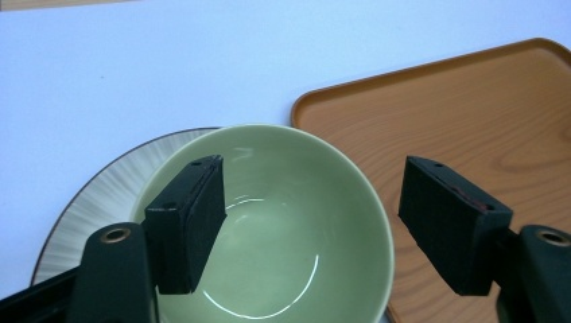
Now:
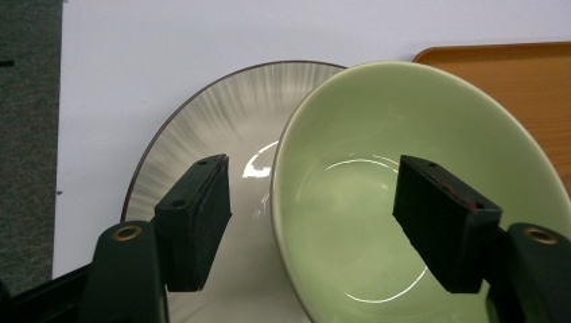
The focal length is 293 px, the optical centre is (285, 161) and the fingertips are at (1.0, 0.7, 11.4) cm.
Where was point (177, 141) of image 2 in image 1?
[81, 218]
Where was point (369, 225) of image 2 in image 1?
[259, 254]
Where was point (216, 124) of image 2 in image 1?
[119, 196]
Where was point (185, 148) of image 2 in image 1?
[90, 222]
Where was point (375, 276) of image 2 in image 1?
[268, 297]
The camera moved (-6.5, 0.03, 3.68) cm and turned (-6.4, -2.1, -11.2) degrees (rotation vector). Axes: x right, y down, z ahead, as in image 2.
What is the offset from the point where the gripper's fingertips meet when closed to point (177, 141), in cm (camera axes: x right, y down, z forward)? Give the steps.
Same point in image 1: (81, 218)
Lens distortion: small
Without the rotation = (81, 218) rotated by (6.4, 2.1, 11.2) degrees = (94, 146)
Parallax in x = 94 - 177 = -83 px
Pixels from centre = 94 - 285 = -191 px
Depth = (focal length · move right - pixels from centre · move ahead) / parallax = (293 · (-6.5) - (-191) · 3.68) / (-83) = (-1904.5 - (-702.88)) / (-83) = -1201.62 / (-83) = 14.5 cm
Right of the camera = (x - centre x) · depth / focal length = (177 - 285) · 14.5 / 293 = -5.3 cm
Down from the camera = (y - centre y) · depth / focal length = (141 - 161) · 14.5 / 293 = -1.0 cm
Offset = (right, down, depth) - fingertips = (-5.3, -1.0, 14.5) - (1.0, 0.7, 11.4) = (-6.3, -1.7, 3.1) cm
Would closing now pinch that exact spot? no
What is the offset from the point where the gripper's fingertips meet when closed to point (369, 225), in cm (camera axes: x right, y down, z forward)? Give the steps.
Same point in image 1: (259, 254)
Lens distortion: small
Without the rotation = (259, 254) rotated by (6.4, 2.1, 11.2) degrees = (256, 213)
Parallax in x = 256 - 369 = -113 px
Pixels from centre = 256 - 285 = -29 px
Depth = (focal length · move right - pixels from centre · move ahead) / parallax = (293 · (-6.5) - (-29) · 3.68) / (-113) = (-1904.5 - (-106.72)) / (-113) = -1797.78 / (-113) = 15.9 cm
Right of the camera = (x - centre x) · depth / focal length = (369 - 285) · 15.9 / 293 = 4.6 cm
Down from the camera = (y - centre y) · depth / focal length = (225 - 161) · 15.9 / 293 = 3.5 cm
Offset = (right, down, depth) - fingertips = (4.6, 3.5, 15.9) - (1.0, 0.7, 11.4) = (3.6, 2.8, 4.5) cm
Would closing now pinch that exact spot? no
